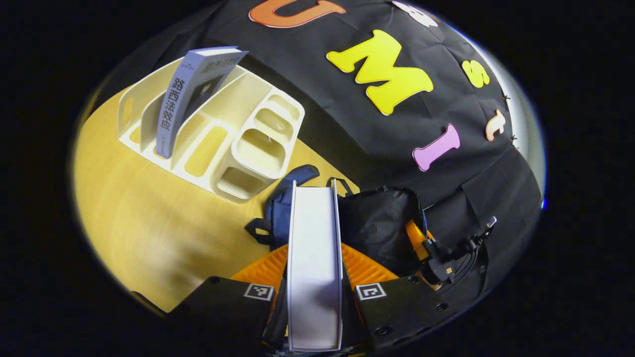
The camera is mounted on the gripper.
**Question:** Tell me if the point at [437, 227] is beyond 300 mm from the camera. Answer in JSON.
**Answer:** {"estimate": true}

**Question:** how much farther is the point at [278, 120] compared to the point at [325, 217]
I need it in mm. Answer in JSON.
**Answer:** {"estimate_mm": 167}

**Question:** Which of these is closer to the viewer: the bookshelf near [208, 134] or the point at [394, 85]? Answer in JSON.
**Answer:** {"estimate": "bookshelf near [208, 134]"}

**Question:** Camera distance of the point at [328, 244], in mm? Answer in JSON.
**Answer:** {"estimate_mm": 109}

**Question:** What distance is the point at [349, 110] from the camera at, in mm? Answer in JSON.
**Answer:** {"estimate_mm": 510}

**Question:** How far is the point at [389, 166] from me, looking through this camera, in mm? Answer in JSON.
**Answer:** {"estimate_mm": 682}

